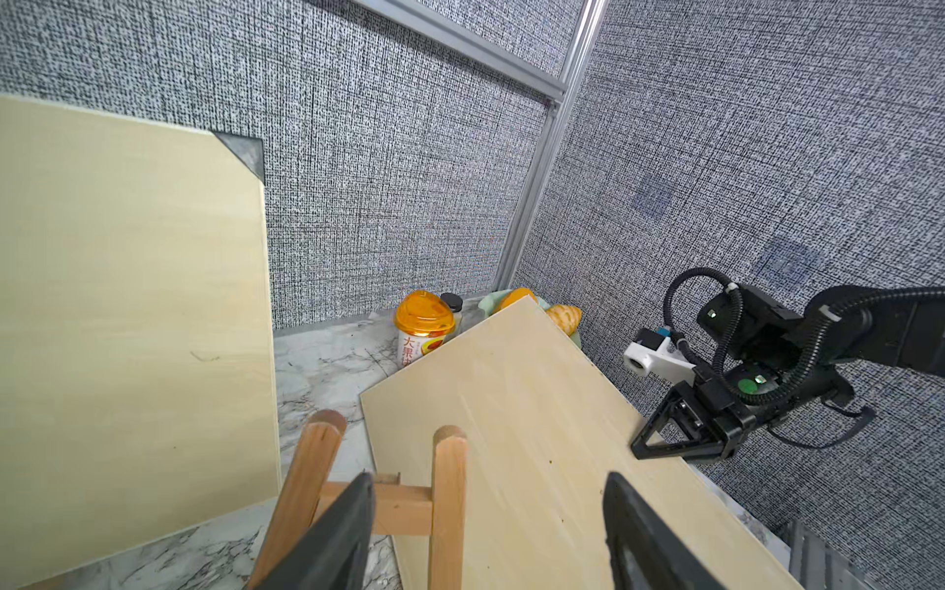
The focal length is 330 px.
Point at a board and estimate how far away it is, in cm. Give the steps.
Location: (139, 433)
Edges: (139, 120), (139, 544)
Apparent size = 544 − 120 = 424 px
Real size ≈ 30.2 cm
Depth = focal length × real size ÷ apparent size = 330 × 30.2 ÷ 424 = 23.5 cm
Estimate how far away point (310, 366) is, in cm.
49.8
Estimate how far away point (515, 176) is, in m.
0.763
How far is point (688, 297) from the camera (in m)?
0.591
